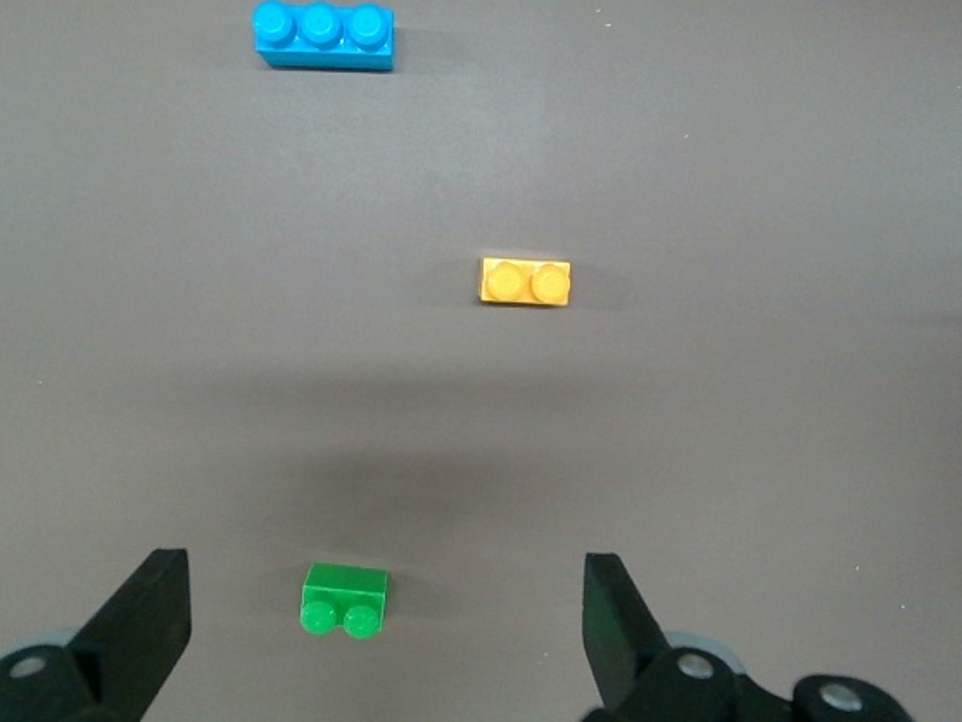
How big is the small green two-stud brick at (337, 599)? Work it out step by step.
Real size ~ 6.1 cm
Endpoints: (303, 596), (384, 605)
Size in pixels = sqrt((384 - 303)**2 + (605 - 596)**2) = 81 px
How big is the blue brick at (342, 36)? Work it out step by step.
Real size ~ 9.3 cm
Endpoints: (254, 33), (392, 38)
Size in pixels = sqrt((392 - 254)**2 + (38 - 33)**2) = 138 px
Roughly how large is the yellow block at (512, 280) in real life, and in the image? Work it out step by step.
Real size ~ 6.2 cm
Endpoints: (480, 279), (568, 284)
Size in pixels = sqrt((568 - 480)**2 + (284 - 279)**2) = 88 px
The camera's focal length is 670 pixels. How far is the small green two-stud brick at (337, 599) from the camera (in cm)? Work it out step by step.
Depth = focal length * real size / size in pixels = 670 * 6.1 / 81 = 50.5 cm
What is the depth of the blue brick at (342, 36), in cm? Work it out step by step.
Depth = focal length * real size / size in pixels = 670 * 9.3 / 138 = 45.2 cm
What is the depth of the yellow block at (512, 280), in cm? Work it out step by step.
Depth = focal length * real size / size in pixels = 670 * 6.2 / 88 = 47.2 cm
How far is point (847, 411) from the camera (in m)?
0.535
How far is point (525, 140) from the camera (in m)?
0.505
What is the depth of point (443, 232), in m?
0.511
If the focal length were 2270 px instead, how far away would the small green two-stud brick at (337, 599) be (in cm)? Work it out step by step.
Depth = focal length * real size / size in pixels = 2270 * 6.1 / 81 = 171.0 cm
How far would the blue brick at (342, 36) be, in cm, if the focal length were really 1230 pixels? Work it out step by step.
Depth = focal length * real size / size in pixels = 1230 * 9.3 / 138 = 82.9 cm
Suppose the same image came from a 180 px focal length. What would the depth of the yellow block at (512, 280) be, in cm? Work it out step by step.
Depth = focal length * real size / size in pixels = 180 * 6.2 / 88 = 12.7 cm
